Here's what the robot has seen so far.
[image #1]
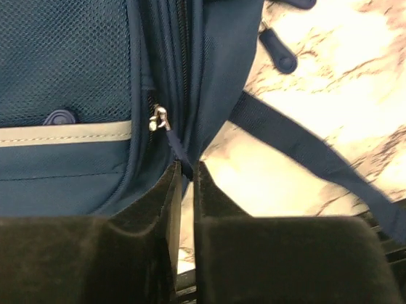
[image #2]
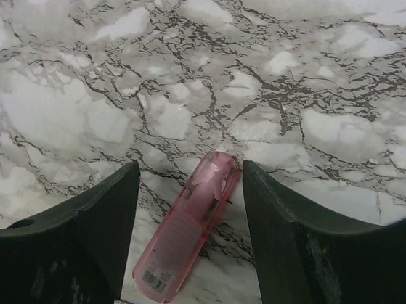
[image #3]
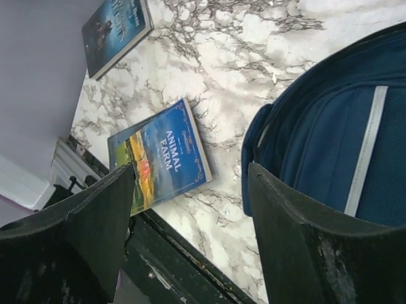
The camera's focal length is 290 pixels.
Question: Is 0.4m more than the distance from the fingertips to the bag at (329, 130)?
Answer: Yes

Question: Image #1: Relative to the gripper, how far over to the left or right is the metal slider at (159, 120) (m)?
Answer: I'd say 0.016m left.

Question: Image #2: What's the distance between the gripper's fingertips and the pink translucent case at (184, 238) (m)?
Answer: roughly 0.035m

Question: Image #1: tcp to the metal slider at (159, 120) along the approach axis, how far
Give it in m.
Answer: 0.017m ahead.

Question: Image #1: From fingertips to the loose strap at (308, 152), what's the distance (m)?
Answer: 0.087m, roughly.

